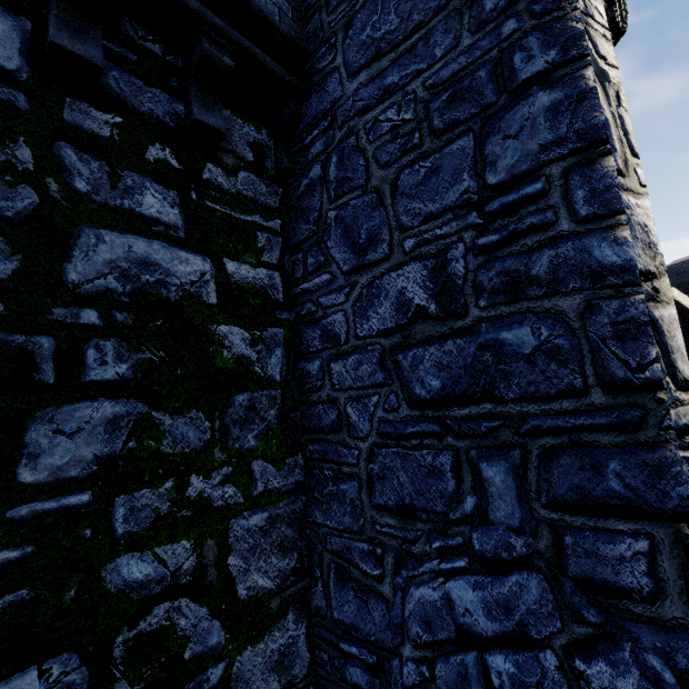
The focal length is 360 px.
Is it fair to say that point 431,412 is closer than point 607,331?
No

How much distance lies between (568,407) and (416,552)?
156 cm

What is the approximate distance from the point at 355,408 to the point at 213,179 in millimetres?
2567

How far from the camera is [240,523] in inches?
120

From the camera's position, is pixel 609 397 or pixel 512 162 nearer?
pixel 609 397

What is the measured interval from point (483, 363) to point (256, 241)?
100 inches

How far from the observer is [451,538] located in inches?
96.6

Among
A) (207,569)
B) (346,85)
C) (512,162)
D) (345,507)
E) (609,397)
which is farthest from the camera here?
(346,85)

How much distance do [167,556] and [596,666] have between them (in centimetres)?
271

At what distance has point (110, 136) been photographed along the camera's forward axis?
112 inches

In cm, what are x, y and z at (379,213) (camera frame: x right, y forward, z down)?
(31, 315, -115)

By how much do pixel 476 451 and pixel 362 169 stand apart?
2.63m

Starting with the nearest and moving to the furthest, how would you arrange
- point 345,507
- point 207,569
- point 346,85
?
point 207,569
point 345,507
point 346,85

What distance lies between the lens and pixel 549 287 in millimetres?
2170

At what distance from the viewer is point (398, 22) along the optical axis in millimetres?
3143

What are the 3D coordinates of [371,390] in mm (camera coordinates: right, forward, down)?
(236, 3072, 399)

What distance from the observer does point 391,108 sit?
3.13 meters

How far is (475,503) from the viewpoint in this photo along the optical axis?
7.82 ft

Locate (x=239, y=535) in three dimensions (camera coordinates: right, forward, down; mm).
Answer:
(-890, 3016, 1618)

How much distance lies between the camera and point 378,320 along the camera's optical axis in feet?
10.1

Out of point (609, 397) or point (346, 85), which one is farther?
point (346, 85)

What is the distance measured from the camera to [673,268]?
20487 millimetres

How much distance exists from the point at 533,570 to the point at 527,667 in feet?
1.55
